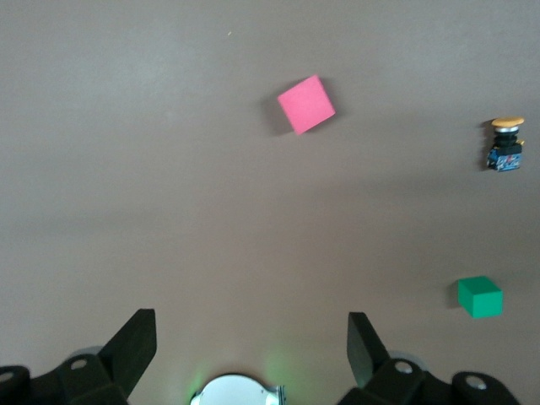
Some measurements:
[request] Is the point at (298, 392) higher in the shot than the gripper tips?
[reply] No.
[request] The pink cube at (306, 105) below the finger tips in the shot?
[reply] No.
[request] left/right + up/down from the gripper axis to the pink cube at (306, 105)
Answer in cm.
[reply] It's 5.6 centimeters right and 17.5 centimeters up in the gripper's frame.
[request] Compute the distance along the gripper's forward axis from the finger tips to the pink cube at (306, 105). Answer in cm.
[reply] The pink cube at (306, 105) is 29.7 centimeters ahead.
